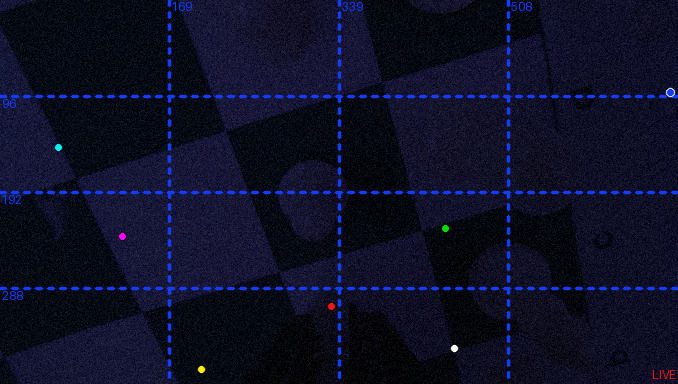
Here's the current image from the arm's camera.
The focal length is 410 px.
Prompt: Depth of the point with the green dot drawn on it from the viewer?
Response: 0.102 m

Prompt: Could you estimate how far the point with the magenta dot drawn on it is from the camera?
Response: 0.097 m

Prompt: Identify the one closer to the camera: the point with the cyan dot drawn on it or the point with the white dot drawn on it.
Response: the point with the cyan dot drawn on it

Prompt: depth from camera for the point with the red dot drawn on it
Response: 0.104 m

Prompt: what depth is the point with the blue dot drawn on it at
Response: 0.097 m

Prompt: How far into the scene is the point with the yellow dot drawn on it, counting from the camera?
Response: 0.108 m

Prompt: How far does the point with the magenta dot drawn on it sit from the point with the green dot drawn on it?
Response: 0.079 m

